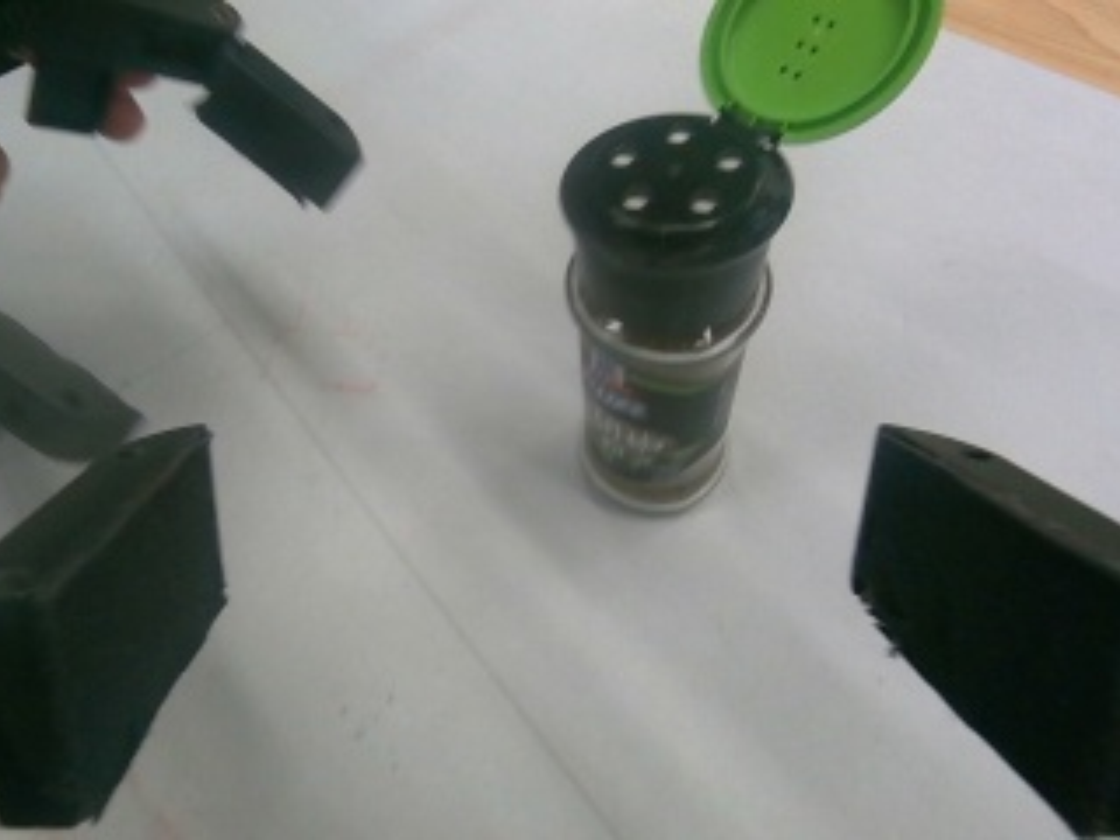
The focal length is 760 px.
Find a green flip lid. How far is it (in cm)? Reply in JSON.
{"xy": [810, 61], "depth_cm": 14.2}
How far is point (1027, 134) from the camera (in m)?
0.268
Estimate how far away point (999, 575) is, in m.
0.074
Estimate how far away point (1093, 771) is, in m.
0.065
